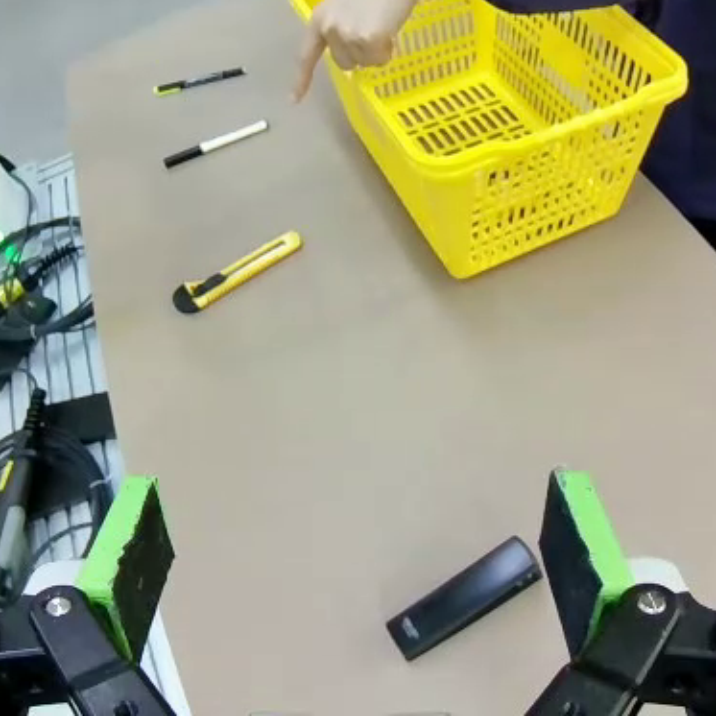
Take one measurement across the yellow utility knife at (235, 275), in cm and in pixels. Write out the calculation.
Physical span: about 14.1 cm
Edges: (176, 305), (300, 244)
Span in the image = sqrt((300 - 176)^2 + (305 - 244)^2) = 138 px
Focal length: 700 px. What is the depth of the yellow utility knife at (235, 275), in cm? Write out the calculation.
Depth = focal length * physical span / span in the image = 700 * 14.1 / 138 = 71.5 cm
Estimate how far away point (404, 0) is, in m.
0.496
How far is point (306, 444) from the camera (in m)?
0.578
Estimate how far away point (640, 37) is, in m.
0.549
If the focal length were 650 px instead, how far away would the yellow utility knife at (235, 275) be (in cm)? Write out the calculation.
Depth = focal length * physical span / span in the image = 650 * 14.1 / 138 = 66.4 cm
